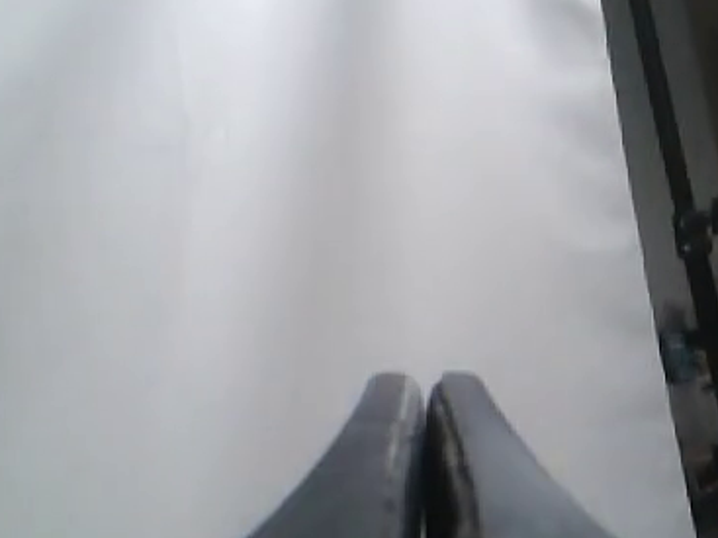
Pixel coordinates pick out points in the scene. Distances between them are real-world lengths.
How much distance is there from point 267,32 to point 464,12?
0.524ft

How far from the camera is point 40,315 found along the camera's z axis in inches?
29.12

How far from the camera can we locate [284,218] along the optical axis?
75.3 centimetres

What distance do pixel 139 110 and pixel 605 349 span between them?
1.324 ft

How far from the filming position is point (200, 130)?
0.757 metres

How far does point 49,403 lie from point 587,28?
1.665 feet

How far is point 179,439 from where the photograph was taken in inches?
28.89

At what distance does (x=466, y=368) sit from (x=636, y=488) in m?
0.154

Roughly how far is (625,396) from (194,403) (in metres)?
0.324

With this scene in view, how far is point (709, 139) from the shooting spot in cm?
329.7

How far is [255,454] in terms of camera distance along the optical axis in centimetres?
73.3

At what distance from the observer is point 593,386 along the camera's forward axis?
72.8 cm

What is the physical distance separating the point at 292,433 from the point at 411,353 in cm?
10.8

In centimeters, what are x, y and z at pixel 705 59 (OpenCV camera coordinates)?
(121.1, -73.2, 330.0)

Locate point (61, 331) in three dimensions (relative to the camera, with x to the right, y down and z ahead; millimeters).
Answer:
(-222, 46, 739)

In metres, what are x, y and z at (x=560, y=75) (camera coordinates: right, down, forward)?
(0.162, -0.156, 0.765)

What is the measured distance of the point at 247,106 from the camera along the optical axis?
0.760m

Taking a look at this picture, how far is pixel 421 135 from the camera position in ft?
2.484
